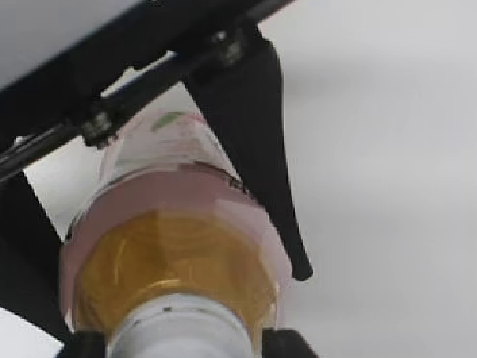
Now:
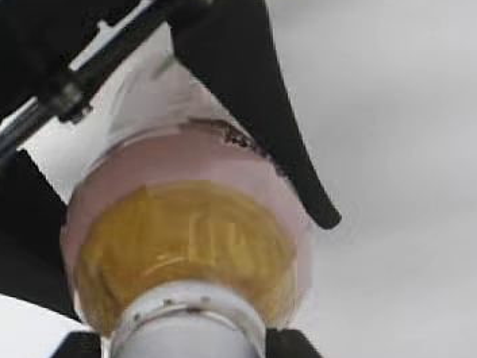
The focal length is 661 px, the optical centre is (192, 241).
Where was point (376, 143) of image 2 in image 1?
[354, 255]
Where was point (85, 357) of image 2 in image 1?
on the gripper
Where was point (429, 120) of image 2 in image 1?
[405, 245]
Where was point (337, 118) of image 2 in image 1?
[323, 222]
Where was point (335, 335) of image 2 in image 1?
out of view
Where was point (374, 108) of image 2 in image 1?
[359, 222]
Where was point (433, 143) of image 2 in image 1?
[405, 267]
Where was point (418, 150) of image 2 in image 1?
[390, 270]
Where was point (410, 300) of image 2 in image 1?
out of view
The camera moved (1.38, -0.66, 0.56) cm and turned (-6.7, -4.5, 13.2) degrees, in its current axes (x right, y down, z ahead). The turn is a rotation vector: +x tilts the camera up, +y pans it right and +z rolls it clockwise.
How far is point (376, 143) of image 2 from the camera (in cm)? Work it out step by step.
In image 1: (354, 255)
Lens distortion: small
Without the rotation = (354, 255) rotated by (6.7, 4.5, -13.2) degrees = (401, 133)
Parallax in x = 401 - 376 = 25 px
Pixels from centre = 401 - 192 = 209 px
Depth = (focal length * move right - pixels from centre * move ahead) / parallax = (661 * 1.38 - 209 * 0.56) / 25 = (912.18 - 117.04) / 25 = 795.14 / 25 = 31.8 cm
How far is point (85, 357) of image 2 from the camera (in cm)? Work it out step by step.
In image 1: it moves with the camera, so can't triangulate
Depth ~ 10.5 cm
